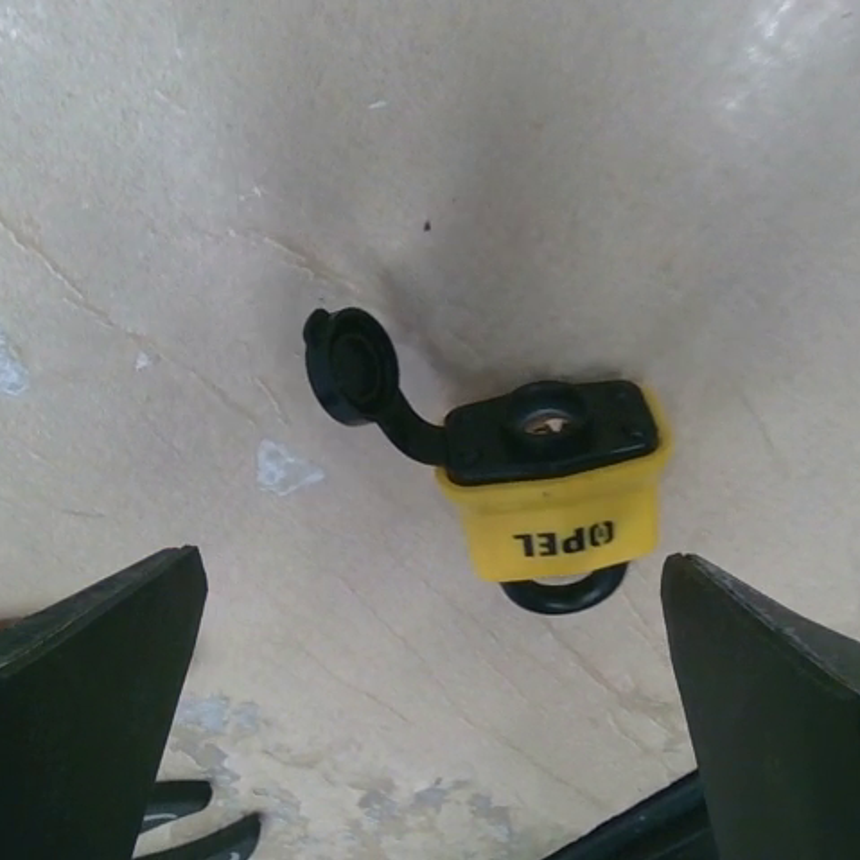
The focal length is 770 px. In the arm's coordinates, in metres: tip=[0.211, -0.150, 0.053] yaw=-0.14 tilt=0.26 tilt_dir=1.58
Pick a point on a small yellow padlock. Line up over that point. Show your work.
Small yellow padlock: pixel (546, 456)
Where the gripper would land: (444, 436)
Offset right in the picture ≈ 0.022 m
Offset up in the picture ≈ 0.013 m (measured in the arm's xy plane; from this camera angle, the point appears below the landing spot)
Picture right, in the arm's axes = (cos(yaw), sin(yaw)) = (cos(-0.14), sin(-0.14)) = (0.990, -0.140)
Picture up, in the arm's axes = (-sin(yaw), cos(yaw)) = (0.140, 0.990)
Move = offset right × picture right + offset up × picture up = 0.022 × (0.990, -0.140) + 0.013 × (0.140, 0.990) = (0.024, 0.010) m
Goal = tip + move = (0.211, -0.150) + (0.024, 0.010) = (0.235, -0.140) m
Length of the move = √(0.024² + 0.010²) = 0.026 m
Lined up before the move (within 0.02 m)? 0.026 ≥ 0.02, so no
